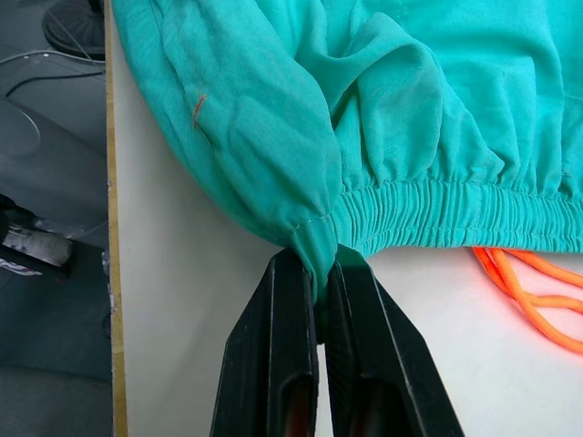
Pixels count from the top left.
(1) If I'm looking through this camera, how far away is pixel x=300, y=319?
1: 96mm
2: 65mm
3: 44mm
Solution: 2
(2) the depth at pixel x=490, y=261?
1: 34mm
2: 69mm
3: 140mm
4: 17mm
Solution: 3
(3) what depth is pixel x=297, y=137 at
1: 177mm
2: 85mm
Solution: 2
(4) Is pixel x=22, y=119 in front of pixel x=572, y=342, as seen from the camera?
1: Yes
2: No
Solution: 2
